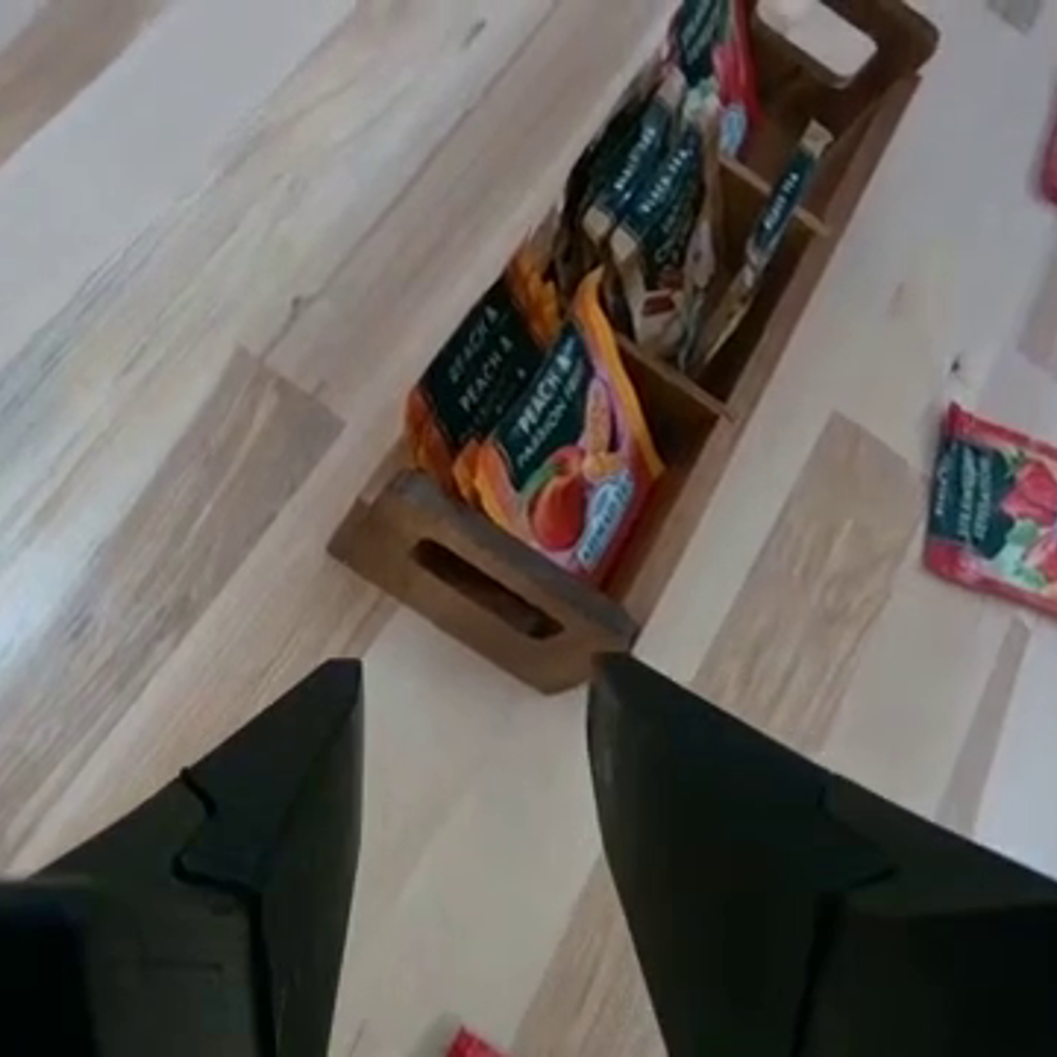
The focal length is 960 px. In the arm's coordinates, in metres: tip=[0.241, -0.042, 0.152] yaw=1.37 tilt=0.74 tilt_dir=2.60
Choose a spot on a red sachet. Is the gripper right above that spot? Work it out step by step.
Red sachet: at (1026, 500)
Going straight down, the gripper lands at: (264, 799)
Error right in the picture ≈ 0.261 m
Error up in the picture ≈ 0.105 m
Picture right, in the arm's axes = (cos(yaw), sin(yaw)) = (cos(1.37), sin(1.37)) = (0.199, 0.980)
Picture up, in the arm's axes = (-sin(yaw), cos(yaw)) = (-0.980, 0.199)
Move = error right * picture right + error up * picture up = 0.261 * (0.199, 0.980) + 0.105 * (-0.980, 0.199) = (-0.051, 0.277) m
Target = tip + move = (0.241, -0.042) + (-0.051, 0.277) = (0.190, 0.235) m
Distance to move = sqrt((-0.051)^2 + 0.277^2) = 0.282 m
Lined up (within 0.02 m)? 0.282 >= 0.02, so no
